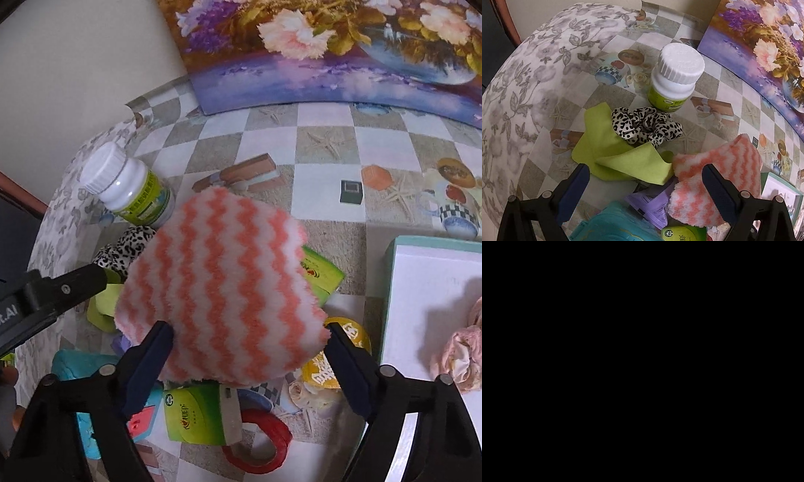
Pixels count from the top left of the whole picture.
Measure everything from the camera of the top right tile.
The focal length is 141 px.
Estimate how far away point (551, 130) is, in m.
0.189
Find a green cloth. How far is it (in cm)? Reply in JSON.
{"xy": [622, 158], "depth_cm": 15.1}
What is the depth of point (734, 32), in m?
0.201
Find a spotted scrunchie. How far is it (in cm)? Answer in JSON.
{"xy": [645, 126], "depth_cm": 18.2}
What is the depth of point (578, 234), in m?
0.086
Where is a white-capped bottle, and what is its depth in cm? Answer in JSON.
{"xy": [675, 81], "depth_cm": 13.6}
